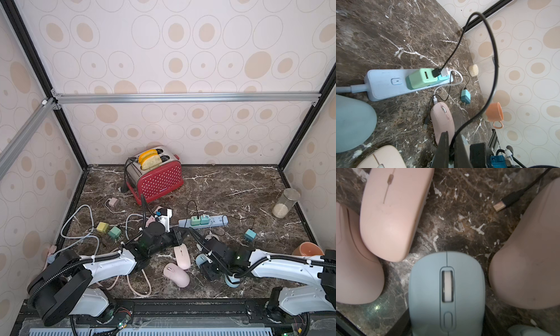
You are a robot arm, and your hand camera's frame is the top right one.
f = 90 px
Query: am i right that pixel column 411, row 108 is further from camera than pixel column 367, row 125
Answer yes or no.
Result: Yes
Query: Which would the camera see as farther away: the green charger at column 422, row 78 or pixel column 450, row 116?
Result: Of the two, the green charger at column 422, row 78 and pixel column 450, row 116, the farther is pixel column 450, row 116.
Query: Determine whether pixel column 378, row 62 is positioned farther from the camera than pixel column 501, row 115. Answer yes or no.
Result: No
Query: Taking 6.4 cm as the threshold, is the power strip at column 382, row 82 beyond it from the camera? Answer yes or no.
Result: Yes
